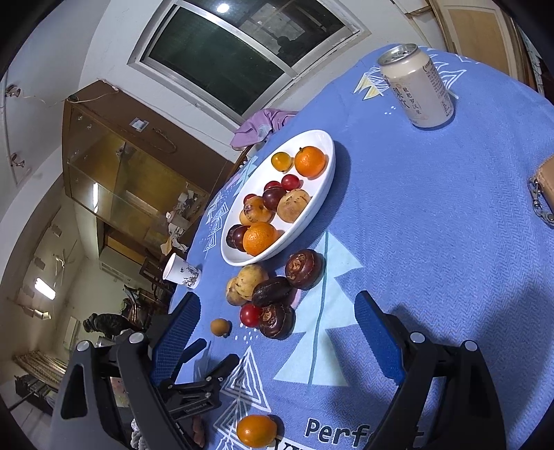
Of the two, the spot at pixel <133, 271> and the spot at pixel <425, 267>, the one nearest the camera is the spot at pixel <425, 267>.
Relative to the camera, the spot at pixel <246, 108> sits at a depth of 1.39 m.
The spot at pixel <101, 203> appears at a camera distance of 1.47 m.
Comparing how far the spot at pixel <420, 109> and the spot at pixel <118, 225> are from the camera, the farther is the spot at pixel <118, 225>.
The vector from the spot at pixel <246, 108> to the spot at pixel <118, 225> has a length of 1.66 m.
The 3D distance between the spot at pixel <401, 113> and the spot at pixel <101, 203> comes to 2.22 m.
